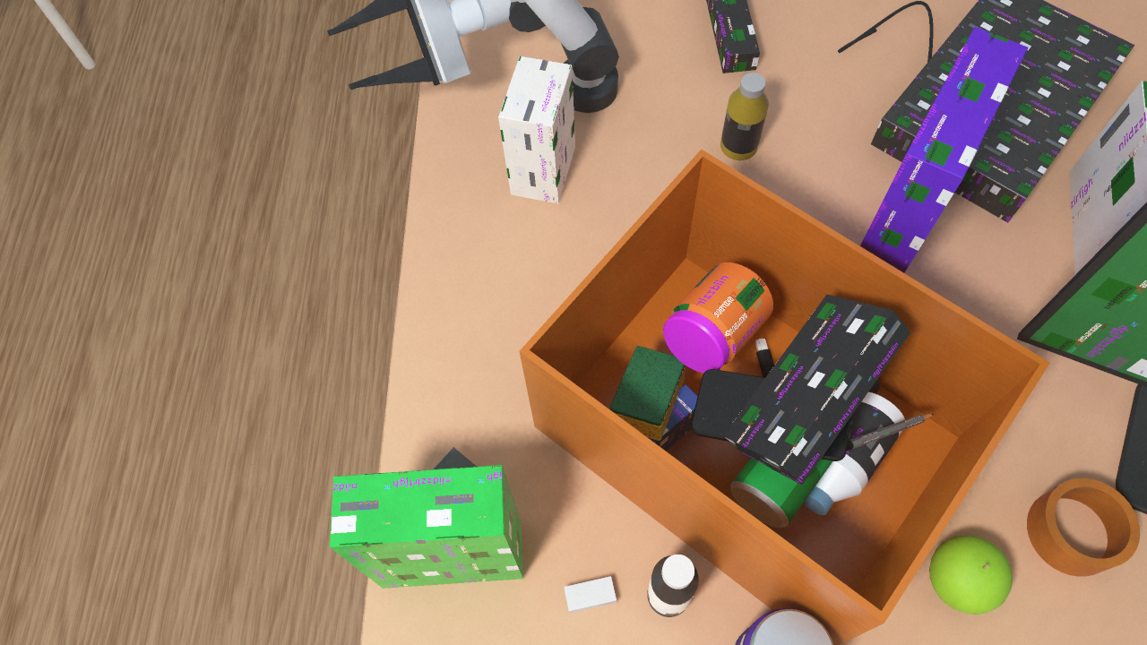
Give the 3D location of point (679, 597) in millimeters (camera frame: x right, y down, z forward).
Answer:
(102, 265, 878)

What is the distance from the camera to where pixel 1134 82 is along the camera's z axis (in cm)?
126.6

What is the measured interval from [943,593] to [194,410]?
1530 mm

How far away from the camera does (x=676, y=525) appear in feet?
3.198

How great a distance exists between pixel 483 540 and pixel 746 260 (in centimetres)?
46.4

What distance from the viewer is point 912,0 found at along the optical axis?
4.406 feet

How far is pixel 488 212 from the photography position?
1.204 meters

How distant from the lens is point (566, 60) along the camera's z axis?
1271 mm

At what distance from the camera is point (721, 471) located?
1040 millimetres

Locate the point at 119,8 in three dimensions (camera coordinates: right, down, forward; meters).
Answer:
(-1.202, -0.832, 2.411)

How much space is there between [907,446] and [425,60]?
739 millimetres

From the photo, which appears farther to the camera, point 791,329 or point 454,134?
point 454,134

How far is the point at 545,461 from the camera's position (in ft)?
3.458

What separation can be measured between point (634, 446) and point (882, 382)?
37.5 centimetres

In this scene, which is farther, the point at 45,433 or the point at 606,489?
the point at 45,433

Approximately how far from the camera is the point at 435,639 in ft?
3.191

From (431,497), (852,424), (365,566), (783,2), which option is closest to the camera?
(431,497)
